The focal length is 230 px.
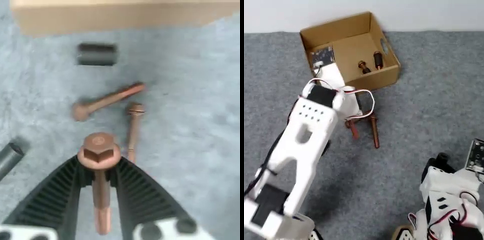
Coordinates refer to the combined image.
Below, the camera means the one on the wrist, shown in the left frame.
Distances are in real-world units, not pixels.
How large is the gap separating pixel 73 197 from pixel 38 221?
0.02m

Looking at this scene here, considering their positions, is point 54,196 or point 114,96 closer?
point 54,196

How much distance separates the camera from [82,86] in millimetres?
214

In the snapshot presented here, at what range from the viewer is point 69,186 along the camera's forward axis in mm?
96

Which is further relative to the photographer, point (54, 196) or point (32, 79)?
point (32, 79)

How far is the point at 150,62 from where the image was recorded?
231 millimetres

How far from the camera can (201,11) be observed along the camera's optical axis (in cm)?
18.8

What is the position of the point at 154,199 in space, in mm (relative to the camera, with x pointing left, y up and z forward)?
(-13, -30, 86)

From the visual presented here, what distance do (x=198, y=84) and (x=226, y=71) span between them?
0.123 ft

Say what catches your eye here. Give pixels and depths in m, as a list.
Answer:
- box wall (117, 16): 0.174 m
- copper bolt (98, 152): 0.106 m

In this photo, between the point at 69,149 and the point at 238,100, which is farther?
the point at 238,100

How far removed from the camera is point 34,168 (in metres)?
0.21

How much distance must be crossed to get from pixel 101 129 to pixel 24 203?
0.474 feet

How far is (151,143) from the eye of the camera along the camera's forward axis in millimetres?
243

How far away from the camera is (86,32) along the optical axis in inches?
8.24

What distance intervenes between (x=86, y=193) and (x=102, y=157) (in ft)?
0.44

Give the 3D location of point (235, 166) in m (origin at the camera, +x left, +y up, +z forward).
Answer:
(-0.139, -0.056, 0.280)

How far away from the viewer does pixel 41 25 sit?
173 millimetres
